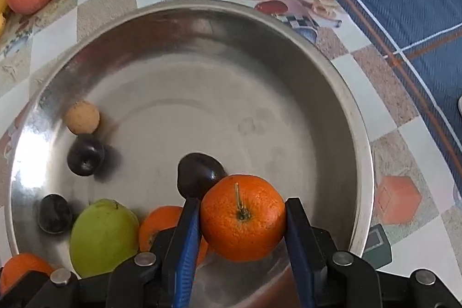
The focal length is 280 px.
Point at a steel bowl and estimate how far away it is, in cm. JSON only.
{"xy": [213, 78], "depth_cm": 18.7}
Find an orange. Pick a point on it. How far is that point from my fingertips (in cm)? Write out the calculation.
Where the fingertips would meet: at (241, 211), depth ≈ 12.9 cm
Orange: at (242, 211), depth ≈ 10.4 cm
Ahead = object depth - fingertip depth = 10.4 - 12.9 = -2.5 cm
Right of the fingertips ≈ 0.0 cm
Down from the fingertips ≈ -0.7 cm
Distance = √(ahead² + right² + down²) = √((-2.5)² + 0.0² + (-0.7)²) = 2.6 cm
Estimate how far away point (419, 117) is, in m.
0.157
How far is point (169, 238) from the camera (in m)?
0.092
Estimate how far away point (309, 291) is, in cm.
7.0
